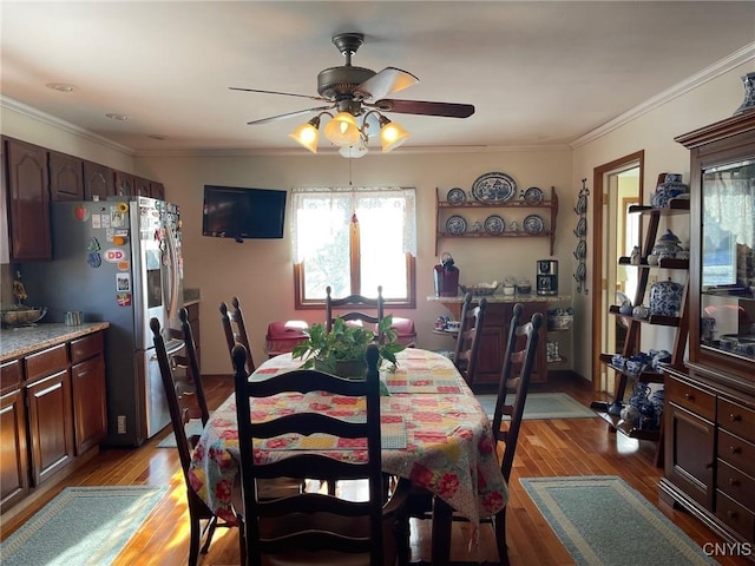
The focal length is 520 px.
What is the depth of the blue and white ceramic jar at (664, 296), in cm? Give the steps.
Opposite edges: (666, 280), (666, 316)
Real size ~ 22.7 cm
Size in the image = 316 - 280 = 36 px
Distance = focal length * real size / size in the image = 520 * 22.7 / 36 = 327.9 cm
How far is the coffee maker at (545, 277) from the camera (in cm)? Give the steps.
Opposite edges: (547, 259), (546, 295)
Real size ~ 36.9 cm
Size in the image = sqrt((547 - 546)**2 + (295 - 259)**2) = 36 px
Distance = focal length * real size / size in the image = 520 * 36.9 / 36 = 533.0 cm
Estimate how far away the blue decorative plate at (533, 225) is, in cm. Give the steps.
Opposite edges: (522, 224), (544, 224)
Real size ~ 22.9 cm
Size in the image = 544 - 522 = 22 px
Distance = focal length * real size / size in the image = 520 * 22.9 / 22 = 541.3 cm
